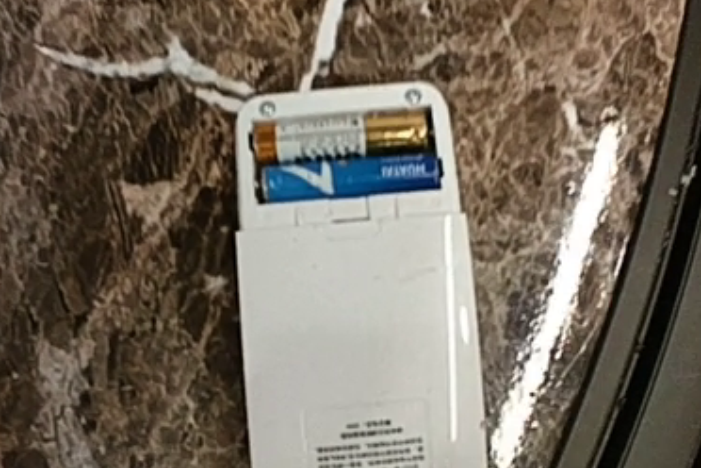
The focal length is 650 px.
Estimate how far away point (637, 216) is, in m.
0.162
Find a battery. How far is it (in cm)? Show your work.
Pixel: (364, 176)
Endpoints: (260, 184), (439, 171)
Span in pixels = √((439 - 260)² + (184 - 171)²) = 179 px
True span ≈ 4.2 cm
Distance from the camera = focal length · true span / span in pixels = 650 · 4.2 / 179 = 15.3 cm
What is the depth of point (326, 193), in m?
0.151
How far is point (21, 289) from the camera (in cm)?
16.8
